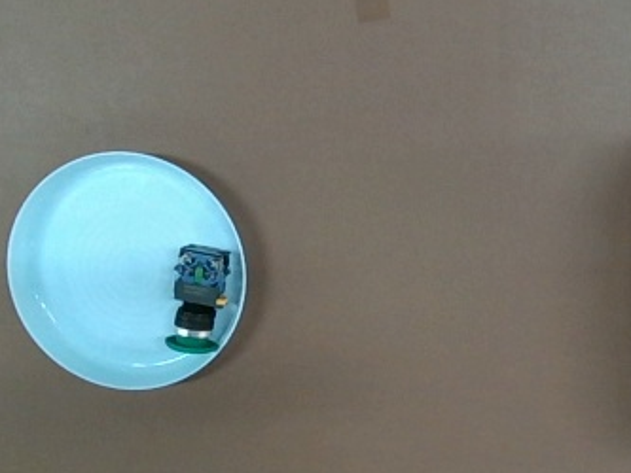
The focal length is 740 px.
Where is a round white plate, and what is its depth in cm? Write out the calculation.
Location: (103, 227)
Edges: (126, 152), (126, 388)
Apparent span = 388 − 152 = 236 px
Physical span ≈ 18.4 cm
Depth = focal length × physical span / apparent span = 740 × 18.4 / 236 = 57.7 cm
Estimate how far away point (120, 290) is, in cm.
57.5
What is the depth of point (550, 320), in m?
0.564
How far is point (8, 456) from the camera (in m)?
0.605
